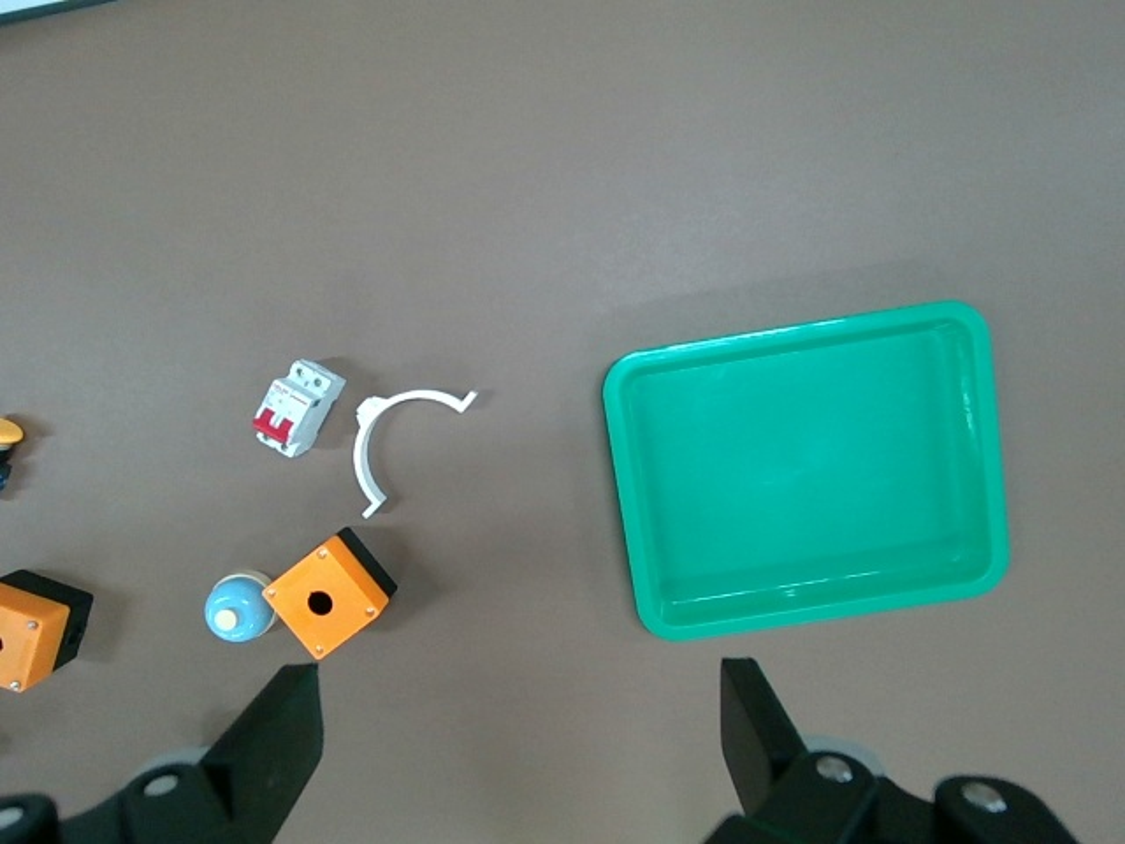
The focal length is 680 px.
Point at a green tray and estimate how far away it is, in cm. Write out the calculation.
Position in the image: (811, 475)
Opposite edges: (621, 501), (999, 442)
Size in the image = √((999 - 621)² + (501 - 442)²) = 383 px
Physical size ≈ 32.8 cm
Distance = focal length × physical size / size in the image = 680 × 32.8 / 383 = 58.2 cm
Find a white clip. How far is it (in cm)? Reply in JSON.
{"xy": [373, 408], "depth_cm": 61.0}
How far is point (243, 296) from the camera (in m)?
0.613
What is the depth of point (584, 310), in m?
0.605
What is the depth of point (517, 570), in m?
0.638
